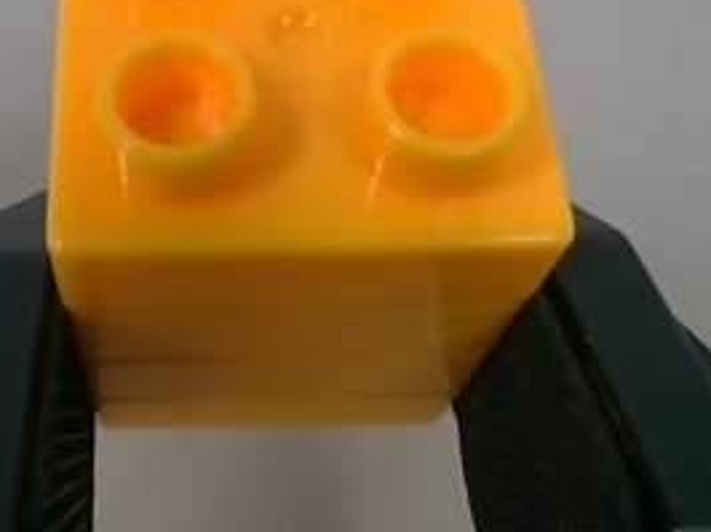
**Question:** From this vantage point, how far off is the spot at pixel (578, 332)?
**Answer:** 2.9 inches.

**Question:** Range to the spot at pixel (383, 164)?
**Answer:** 2.7 inches.

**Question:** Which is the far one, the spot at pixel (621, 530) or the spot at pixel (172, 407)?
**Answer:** The spot at pixel (172, 407).

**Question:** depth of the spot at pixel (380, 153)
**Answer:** 2.7 inches.

